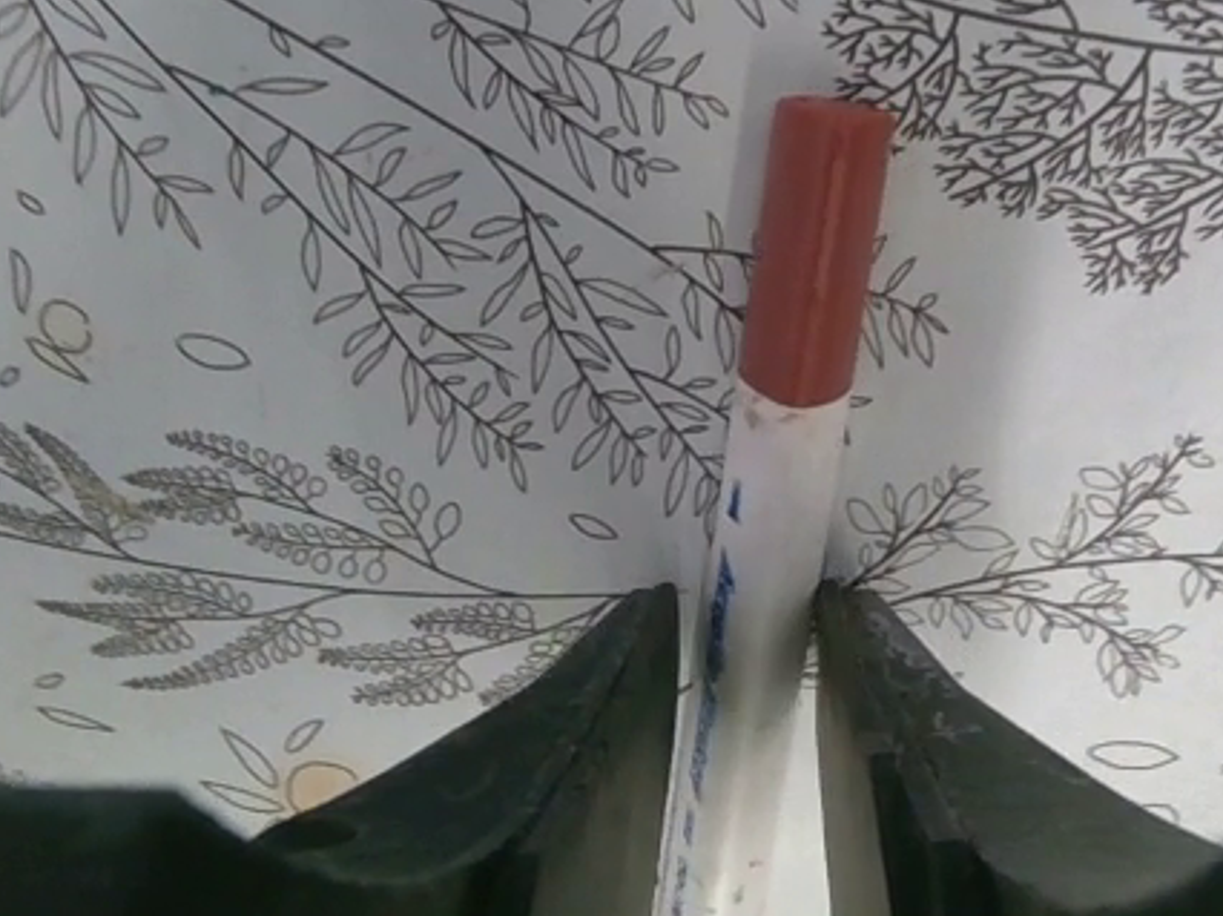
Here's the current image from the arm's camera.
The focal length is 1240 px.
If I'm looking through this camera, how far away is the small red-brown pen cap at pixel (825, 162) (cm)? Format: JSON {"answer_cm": 12.1}
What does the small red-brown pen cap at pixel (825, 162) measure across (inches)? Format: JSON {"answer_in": 0.5}
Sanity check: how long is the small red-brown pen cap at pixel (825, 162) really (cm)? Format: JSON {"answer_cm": 3.1}
